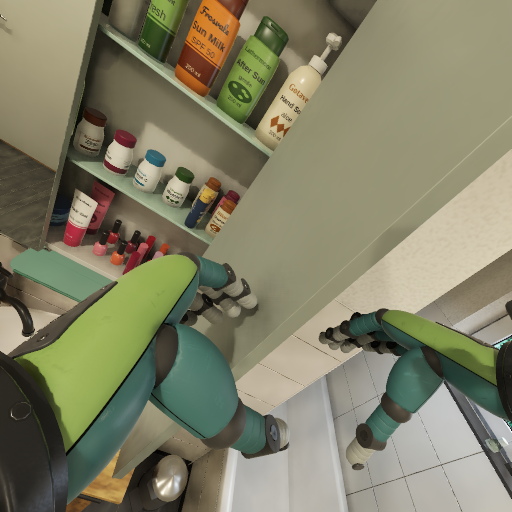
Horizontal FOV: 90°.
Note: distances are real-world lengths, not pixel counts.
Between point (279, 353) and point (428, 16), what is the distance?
2.930 feet

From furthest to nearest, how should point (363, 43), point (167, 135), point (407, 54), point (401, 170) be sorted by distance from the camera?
point (167, 135) → point (363, 43) → point (407, 54) → point (401, 170)

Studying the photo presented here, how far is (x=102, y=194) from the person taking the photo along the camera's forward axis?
23.50 inches

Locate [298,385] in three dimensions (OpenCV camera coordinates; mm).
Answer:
(168, 512, 1003)

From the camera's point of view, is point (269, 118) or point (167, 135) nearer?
point (269, 118)

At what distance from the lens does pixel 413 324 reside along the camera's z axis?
0.208 meters

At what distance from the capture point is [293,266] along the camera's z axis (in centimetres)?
20.5

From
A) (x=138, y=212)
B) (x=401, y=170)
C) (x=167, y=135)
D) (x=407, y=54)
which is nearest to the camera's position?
(x=401, y=170)

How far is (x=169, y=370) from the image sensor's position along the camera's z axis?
8.9cm

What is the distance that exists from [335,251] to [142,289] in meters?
0.121

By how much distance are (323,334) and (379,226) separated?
194 mm

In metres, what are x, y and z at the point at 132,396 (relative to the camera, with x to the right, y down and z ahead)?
(-0.035, 0.040, 0.072)

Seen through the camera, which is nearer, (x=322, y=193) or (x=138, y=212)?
(x=322, y=193)

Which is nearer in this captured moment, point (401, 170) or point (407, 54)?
point (401, 170)

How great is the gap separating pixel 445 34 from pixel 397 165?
104mm

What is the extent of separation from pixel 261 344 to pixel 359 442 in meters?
0.114

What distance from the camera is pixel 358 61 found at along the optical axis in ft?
0.910

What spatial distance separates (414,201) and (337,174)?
0.290 ft

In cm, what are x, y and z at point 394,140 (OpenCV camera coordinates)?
(9.1, -7.6, 16.7)

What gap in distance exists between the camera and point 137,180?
0.515 m

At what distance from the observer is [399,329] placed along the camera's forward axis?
21.4 cm

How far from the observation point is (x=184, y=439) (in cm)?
132.9

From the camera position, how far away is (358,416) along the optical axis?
1.624 meters
